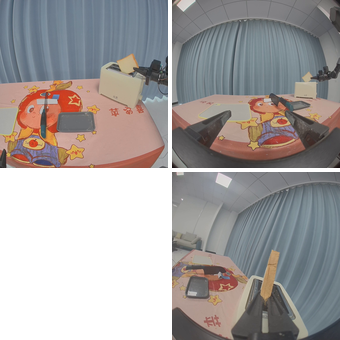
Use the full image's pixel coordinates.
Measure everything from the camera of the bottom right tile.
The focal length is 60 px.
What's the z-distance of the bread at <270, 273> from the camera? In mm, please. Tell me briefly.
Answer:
About 82 mm from the camera.
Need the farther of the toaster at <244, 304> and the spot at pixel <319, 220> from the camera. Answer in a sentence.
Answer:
I'd go with the spot at pixel <319, 220>.
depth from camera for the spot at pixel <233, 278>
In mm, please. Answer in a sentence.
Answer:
I'd say 465 mm.
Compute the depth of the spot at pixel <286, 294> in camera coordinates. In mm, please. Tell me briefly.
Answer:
161 mm.
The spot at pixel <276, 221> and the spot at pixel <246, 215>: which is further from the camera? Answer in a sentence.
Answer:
The spot at pixel <246, 215> is more distant.
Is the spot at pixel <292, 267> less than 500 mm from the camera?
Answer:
No.
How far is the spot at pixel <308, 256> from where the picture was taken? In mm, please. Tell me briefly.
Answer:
Roughly 589 mm from the viewpoint.
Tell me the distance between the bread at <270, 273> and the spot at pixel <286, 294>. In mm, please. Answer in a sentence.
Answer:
The distance is about 143 mm.
